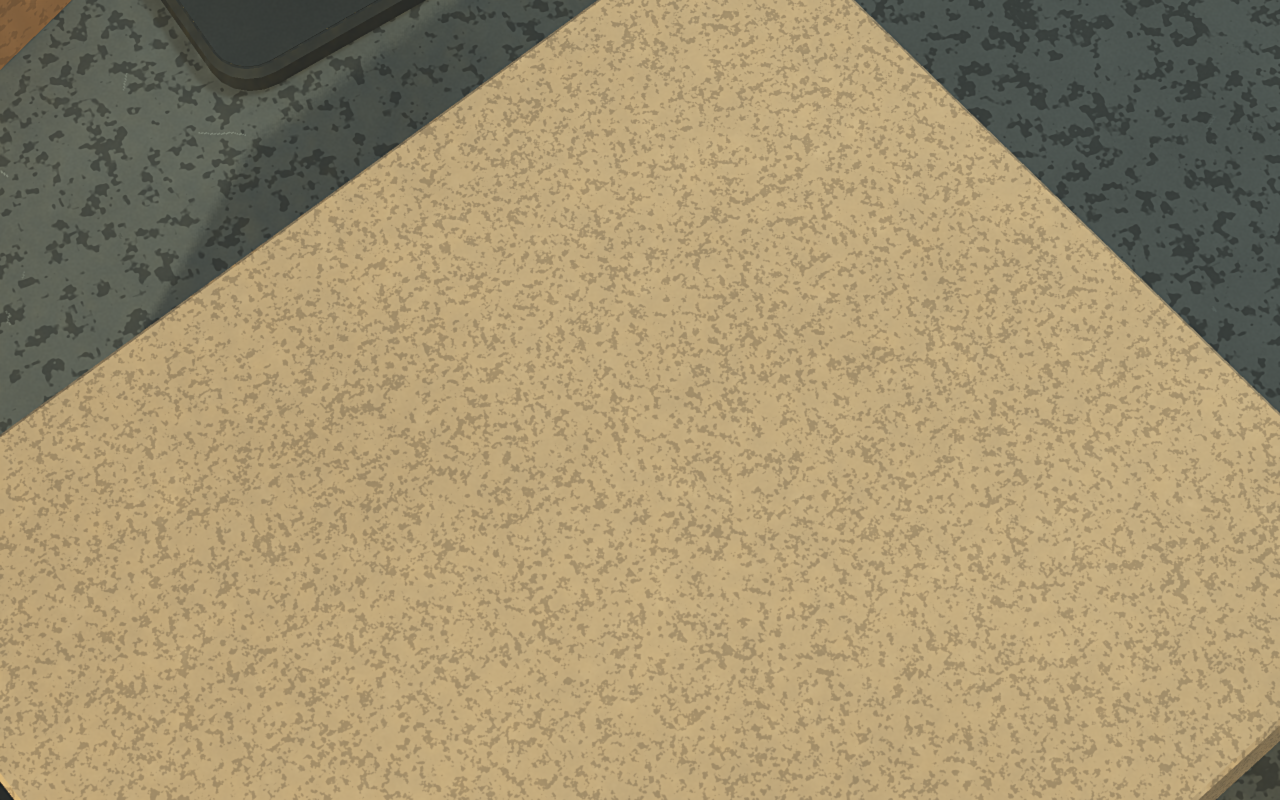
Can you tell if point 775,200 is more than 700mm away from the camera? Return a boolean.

false

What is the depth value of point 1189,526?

415mm

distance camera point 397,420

421mm

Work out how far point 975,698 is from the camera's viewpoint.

403mm

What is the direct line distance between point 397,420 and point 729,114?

82mm

